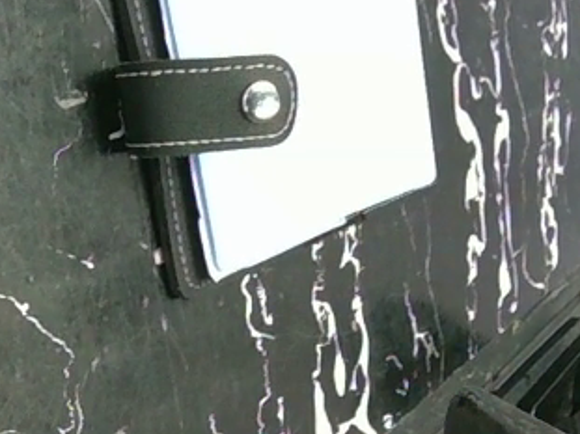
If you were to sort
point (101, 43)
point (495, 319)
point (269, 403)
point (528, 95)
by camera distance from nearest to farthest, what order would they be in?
point (101, 43), point (269, 403), point (495, 319), point (528, 95)

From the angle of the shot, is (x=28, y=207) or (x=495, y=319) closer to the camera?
(x=28, y=207)

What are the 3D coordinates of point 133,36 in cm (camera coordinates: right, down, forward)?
(-3.9, -4.4, 20.1)

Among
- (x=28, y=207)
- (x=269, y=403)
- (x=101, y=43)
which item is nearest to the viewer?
(x=28, y=207)

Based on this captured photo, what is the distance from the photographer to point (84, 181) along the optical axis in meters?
0.190

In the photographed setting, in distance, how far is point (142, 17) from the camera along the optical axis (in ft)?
0.670

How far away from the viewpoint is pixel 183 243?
8.38 inches

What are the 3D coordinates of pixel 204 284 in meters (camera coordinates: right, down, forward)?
(-0.024, 0.018, 0.219)

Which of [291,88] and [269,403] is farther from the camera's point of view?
[269,403]

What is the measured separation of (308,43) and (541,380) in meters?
0.290

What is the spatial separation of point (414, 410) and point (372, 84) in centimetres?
13.9

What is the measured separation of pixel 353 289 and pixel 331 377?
0.033 metres

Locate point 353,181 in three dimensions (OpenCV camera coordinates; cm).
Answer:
(2.1, -1.1, 27.6)

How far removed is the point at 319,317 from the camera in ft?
0.901

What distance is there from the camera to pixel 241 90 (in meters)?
0.190

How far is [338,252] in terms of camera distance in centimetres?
28.5

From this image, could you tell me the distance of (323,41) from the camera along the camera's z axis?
264mm

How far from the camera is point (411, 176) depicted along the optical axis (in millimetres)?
310

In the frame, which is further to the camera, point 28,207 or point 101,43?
point 101,43

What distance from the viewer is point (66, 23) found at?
0.189 metres

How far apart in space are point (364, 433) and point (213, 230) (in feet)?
0.399

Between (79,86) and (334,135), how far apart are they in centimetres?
10.1

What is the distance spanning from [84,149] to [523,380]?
1.064 ft
